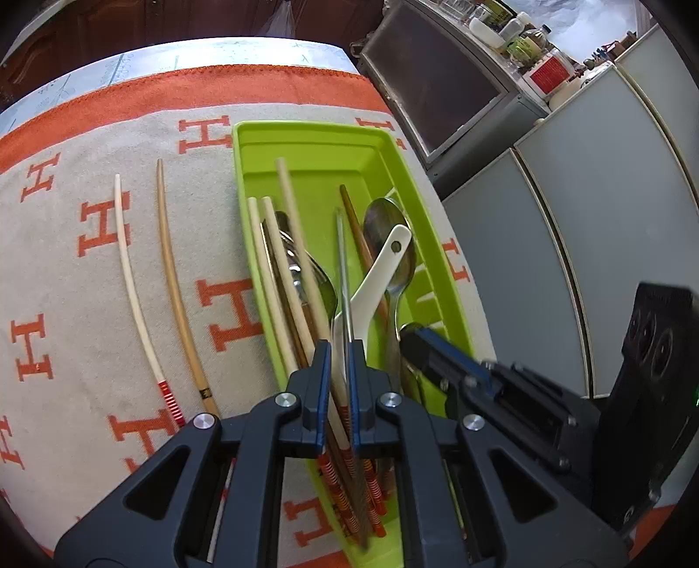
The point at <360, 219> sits 202 millimetres from the camera.
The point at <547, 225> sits 403 millimetres from the camera.
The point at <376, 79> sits 702 millimetres from the camera.
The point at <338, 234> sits 187 millimetres from the camera.
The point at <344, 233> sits 189 millimetres from the camera.
